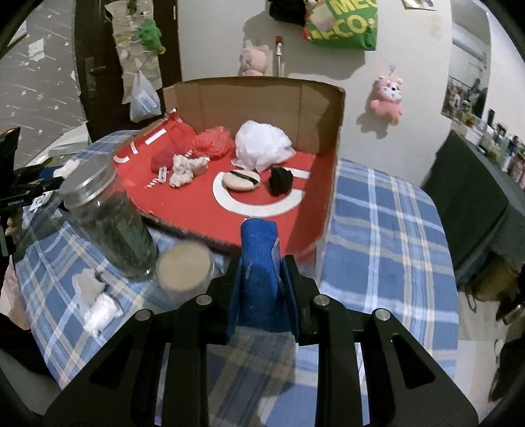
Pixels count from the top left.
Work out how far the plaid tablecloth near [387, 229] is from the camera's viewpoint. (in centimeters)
22.7
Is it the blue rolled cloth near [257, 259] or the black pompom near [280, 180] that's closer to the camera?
blue rolled cloth
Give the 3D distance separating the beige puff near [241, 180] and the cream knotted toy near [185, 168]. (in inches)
3.5
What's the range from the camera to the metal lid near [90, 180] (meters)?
0.103
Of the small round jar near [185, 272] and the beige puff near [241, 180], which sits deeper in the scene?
beige puff
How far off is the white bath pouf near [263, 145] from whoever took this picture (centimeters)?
29.0
